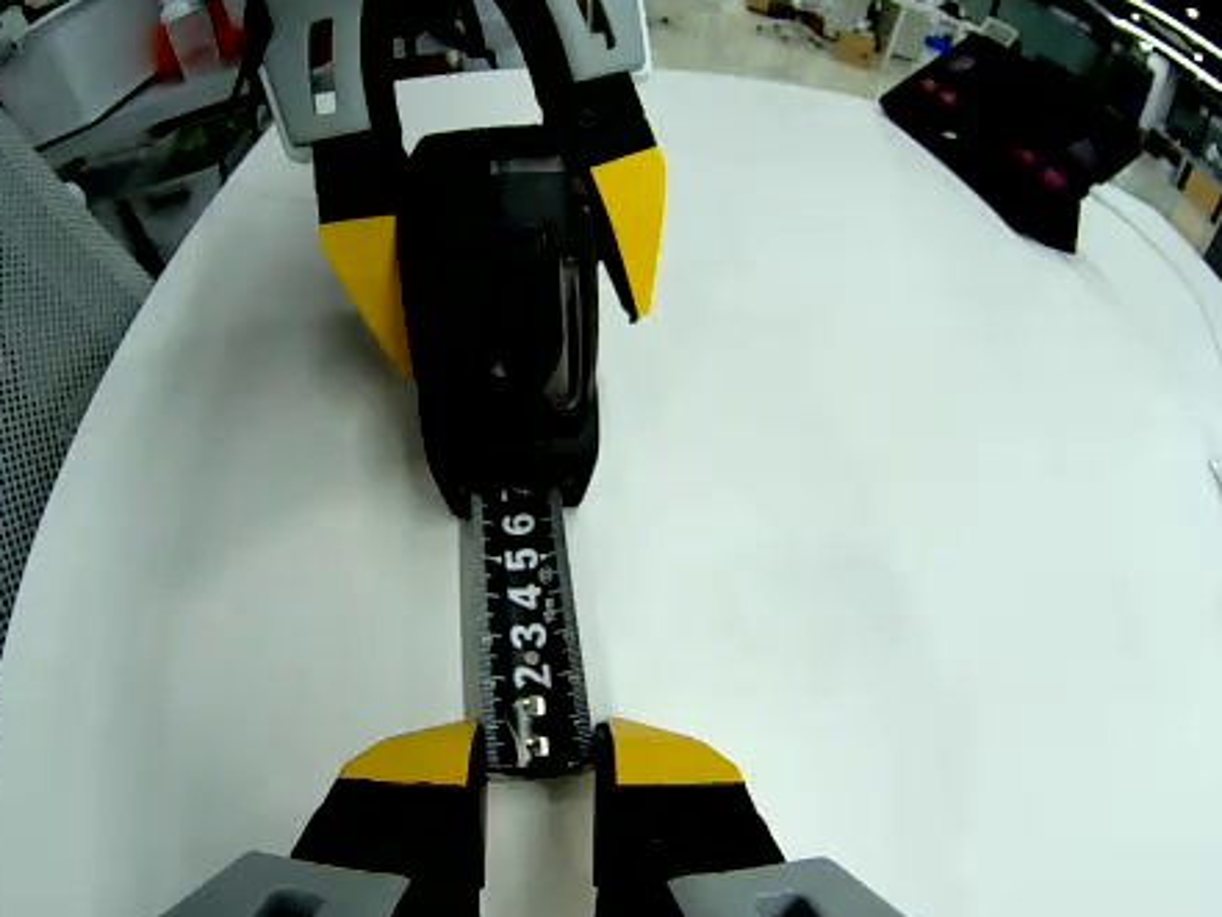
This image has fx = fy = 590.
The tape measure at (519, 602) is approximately 0.9 inches in width.
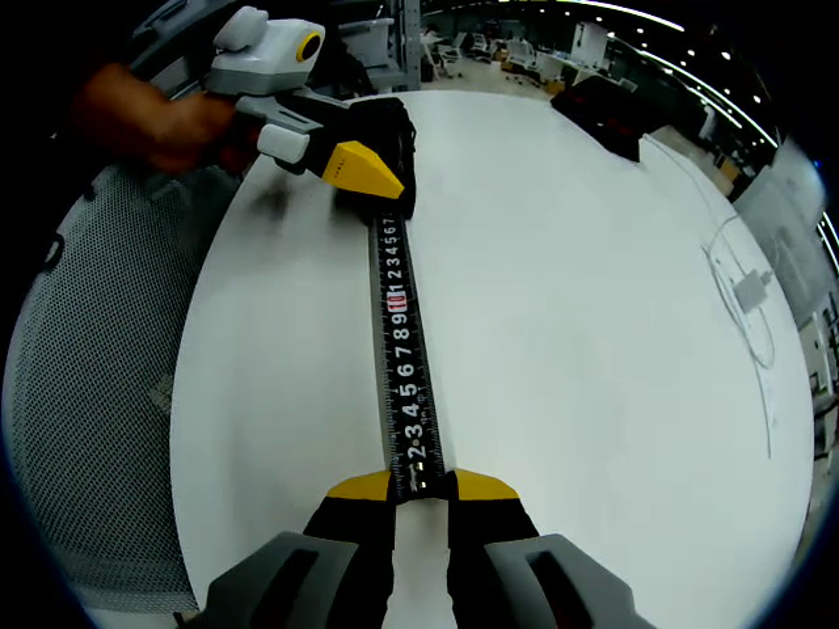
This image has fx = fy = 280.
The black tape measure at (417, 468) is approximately 0.8 inches in width.
